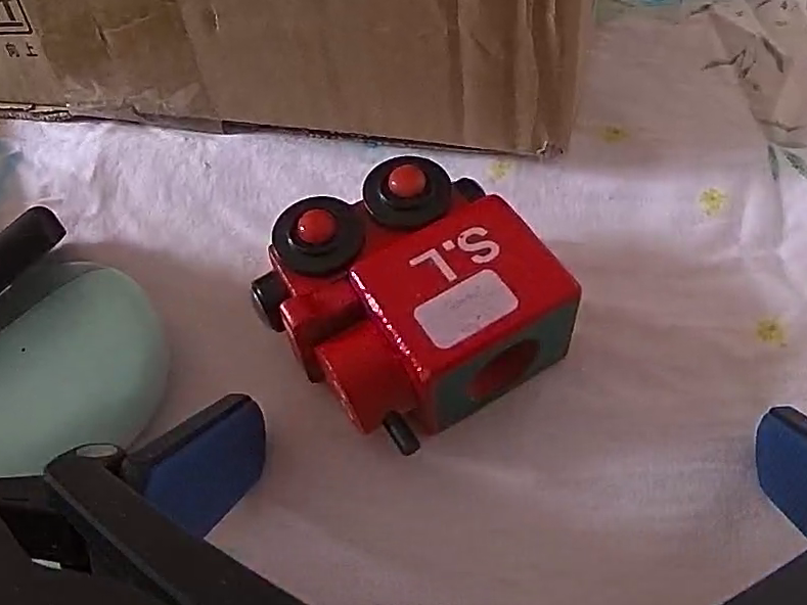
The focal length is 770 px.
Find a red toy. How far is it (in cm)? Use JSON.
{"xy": [422, 299], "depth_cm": 14.0}
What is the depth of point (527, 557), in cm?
13.5
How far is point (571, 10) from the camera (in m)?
0.157
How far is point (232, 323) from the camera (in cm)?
16.7
